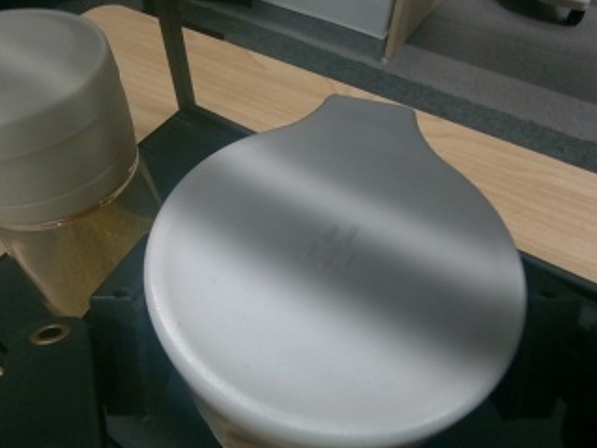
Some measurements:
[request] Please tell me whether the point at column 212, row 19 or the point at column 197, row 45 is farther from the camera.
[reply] the point at column 212, row 19
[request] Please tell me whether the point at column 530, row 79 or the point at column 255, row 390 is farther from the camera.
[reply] the point at column 530, row 79
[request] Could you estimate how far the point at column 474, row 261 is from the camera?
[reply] The point at column 474, row 261 sits about 3.0 in away.
